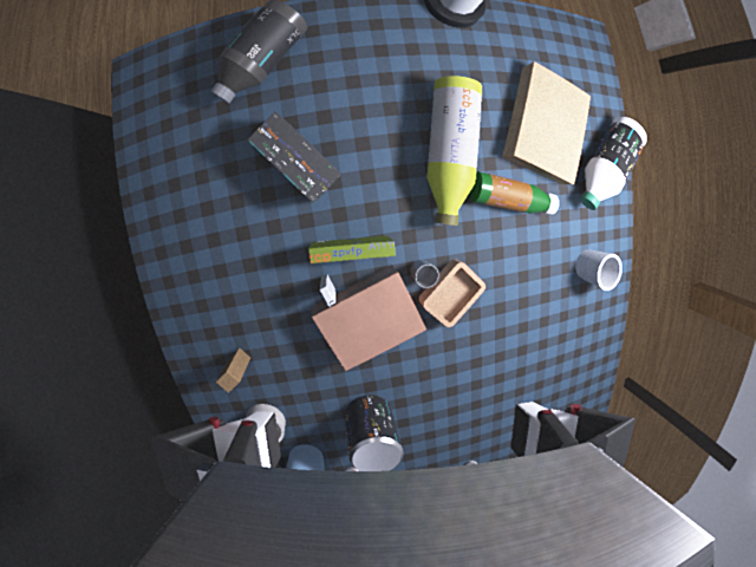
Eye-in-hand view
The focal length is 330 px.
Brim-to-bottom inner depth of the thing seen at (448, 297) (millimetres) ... 20
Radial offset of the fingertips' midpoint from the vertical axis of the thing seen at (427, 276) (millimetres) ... 93
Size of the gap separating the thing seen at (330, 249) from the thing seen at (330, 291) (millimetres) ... 27
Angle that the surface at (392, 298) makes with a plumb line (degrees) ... 90
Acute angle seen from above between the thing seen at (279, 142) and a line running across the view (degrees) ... 46
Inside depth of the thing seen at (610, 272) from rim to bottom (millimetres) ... 59
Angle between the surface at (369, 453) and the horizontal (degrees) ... 0
